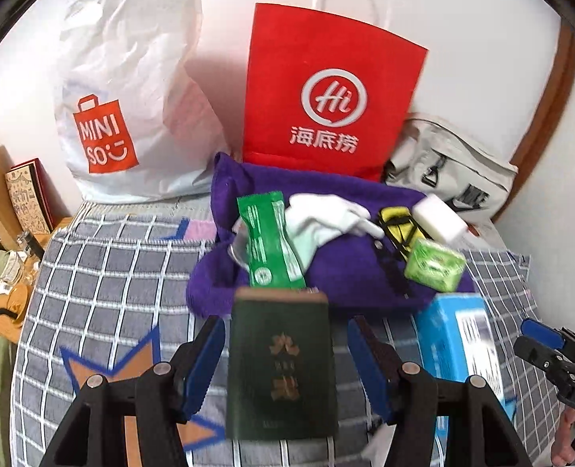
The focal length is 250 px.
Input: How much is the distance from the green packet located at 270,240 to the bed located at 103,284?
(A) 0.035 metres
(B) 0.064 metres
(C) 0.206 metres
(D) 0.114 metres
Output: C
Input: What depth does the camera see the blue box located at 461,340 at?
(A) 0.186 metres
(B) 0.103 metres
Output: A
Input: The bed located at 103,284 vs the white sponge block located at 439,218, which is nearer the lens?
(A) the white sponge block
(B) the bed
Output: B
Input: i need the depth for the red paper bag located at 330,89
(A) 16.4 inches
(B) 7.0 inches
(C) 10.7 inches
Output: C
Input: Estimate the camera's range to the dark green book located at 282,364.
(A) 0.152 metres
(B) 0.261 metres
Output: A
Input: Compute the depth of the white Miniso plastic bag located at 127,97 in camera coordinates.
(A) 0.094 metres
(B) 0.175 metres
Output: B
